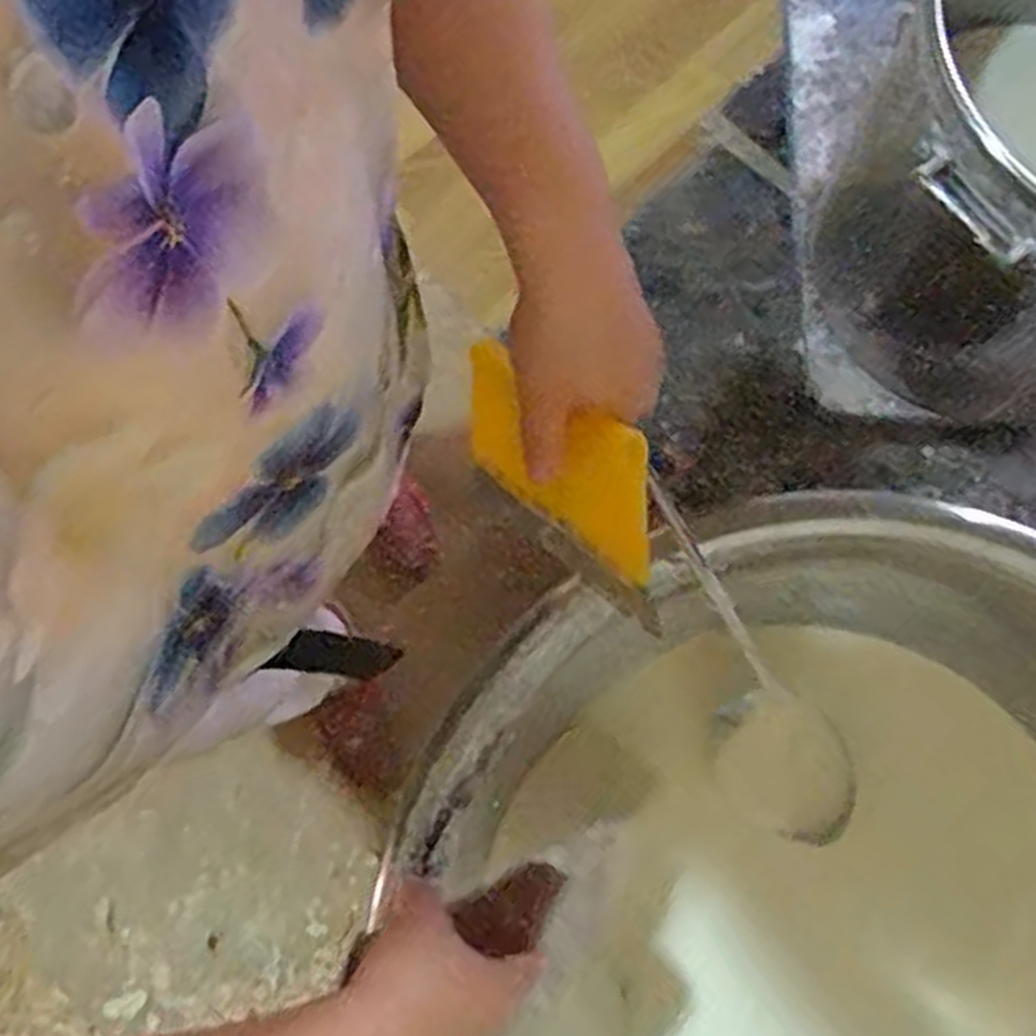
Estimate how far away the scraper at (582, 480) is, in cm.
48.7
